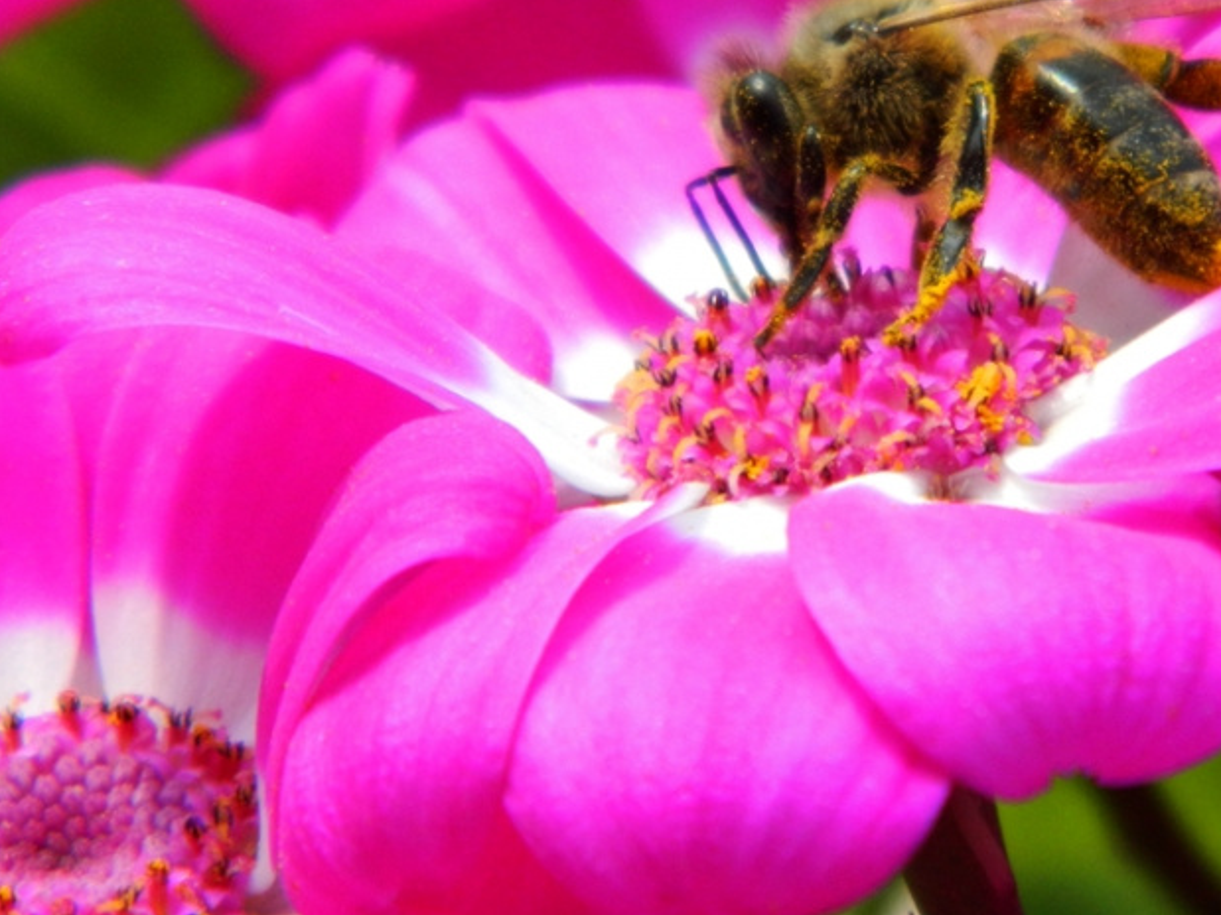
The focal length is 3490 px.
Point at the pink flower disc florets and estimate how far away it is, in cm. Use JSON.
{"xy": [845, 385], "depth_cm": 8.2}
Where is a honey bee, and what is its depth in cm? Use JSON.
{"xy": [979, 103], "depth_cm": 8.7}
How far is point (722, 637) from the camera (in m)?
0.068
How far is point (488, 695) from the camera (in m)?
0.067
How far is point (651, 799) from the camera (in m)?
0.065
